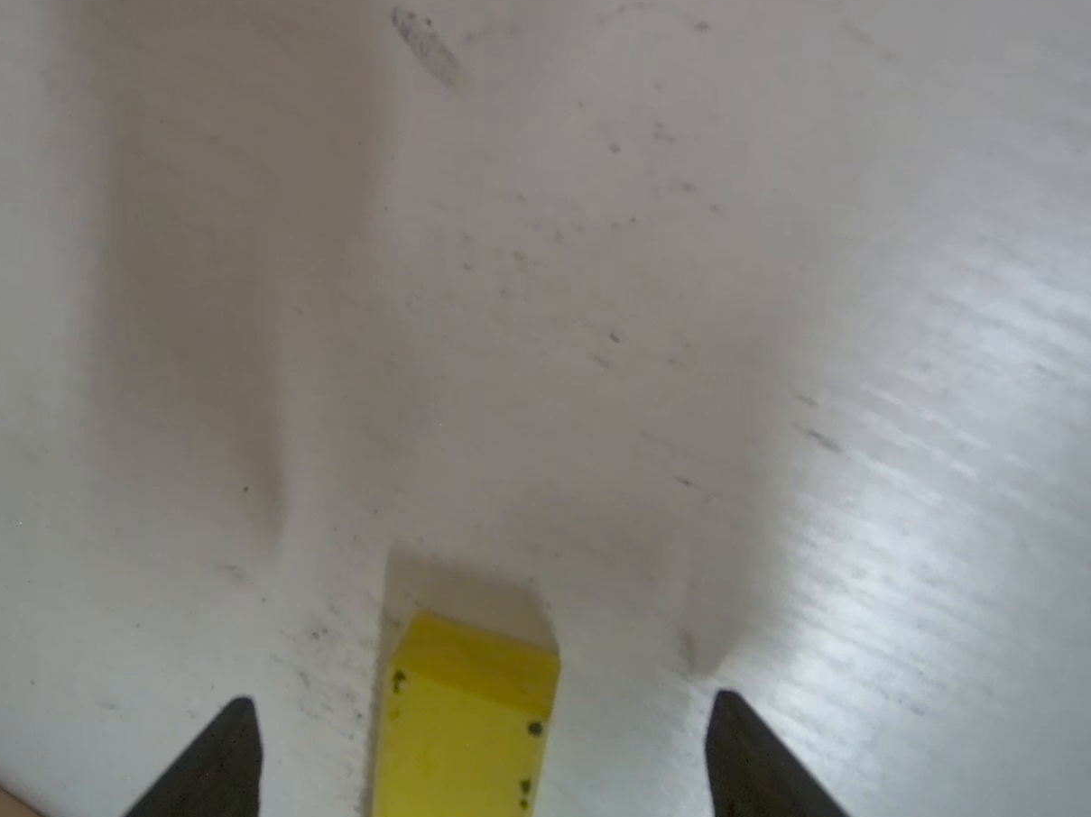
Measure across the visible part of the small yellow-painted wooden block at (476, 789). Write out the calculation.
Actual size: about 2.9 cm
Edges: (373, 770), (533, 800)
Size in pixels = sqrt((533 - 373)^2 + (800 - 770)^2) = 163 px
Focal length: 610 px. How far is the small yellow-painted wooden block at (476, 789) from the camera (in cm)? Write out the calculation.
Distance from the camera = focal length * actual size / size in pixels = 610 * 2.9 / 163 = 10.9 cm
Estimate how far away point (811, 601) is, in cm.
9.7
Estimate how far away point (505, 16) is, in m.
0.09
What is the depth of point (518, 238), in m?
0.10
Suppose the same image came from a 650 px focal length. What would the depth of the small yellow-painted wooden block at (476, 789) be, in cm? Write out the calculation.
Distance from the camera = focal length * actual size / size in pixels = 650 * 2.9 / 163 = 11.6 cm
